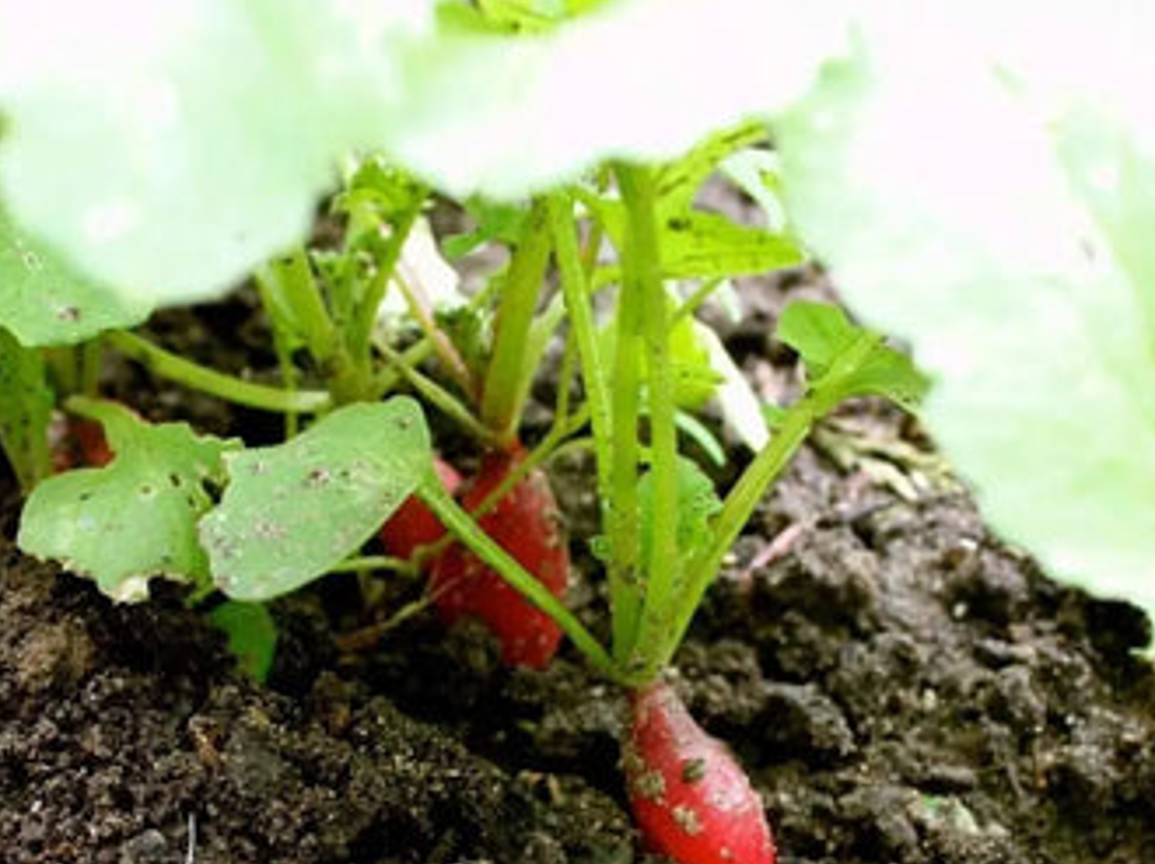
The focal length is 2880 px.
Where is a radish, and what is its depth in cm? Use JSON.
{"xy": [694, 799], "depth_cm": 44.3}
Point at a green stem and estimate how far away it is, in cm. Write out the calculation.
Pixel: (659, 411)
Endpoints: (638, 169), (659, 669)
Size in the image = sqrt((659 - 638)**2 + (669 - 169)**2) = 500 px
Actual size ~ 7.1 cm
Distance from the camera = focal length * actual size / size in the image = 2880 * 7.1 / 500 = 40.9 cm
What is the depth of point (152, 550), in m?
0.424
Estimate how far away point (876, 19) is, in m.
0.349
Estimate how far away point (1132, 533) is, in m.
0.343
